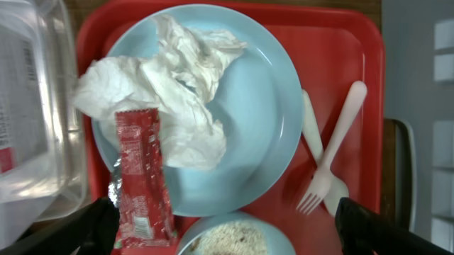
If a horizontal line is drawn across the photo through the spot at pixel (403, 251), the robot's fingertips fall above it.
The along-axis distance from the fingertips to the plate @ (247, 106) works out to 14.2 centimetres.
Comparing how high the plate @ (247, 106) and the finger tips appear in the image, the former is higher.
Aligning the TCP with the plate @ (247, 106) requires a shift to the right.
